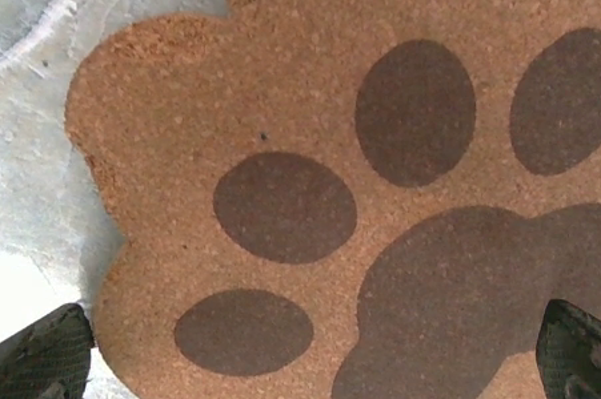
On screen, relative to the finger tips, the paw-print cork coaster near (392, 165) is higher.
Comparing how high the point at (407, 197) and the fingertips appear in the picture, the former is higher.
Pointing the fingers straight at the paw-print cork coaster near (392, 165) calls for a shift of 1.3 cm right and 3.0 cm up.
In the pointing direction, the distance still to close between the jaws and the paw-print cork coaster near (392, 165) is 0.7 cm.
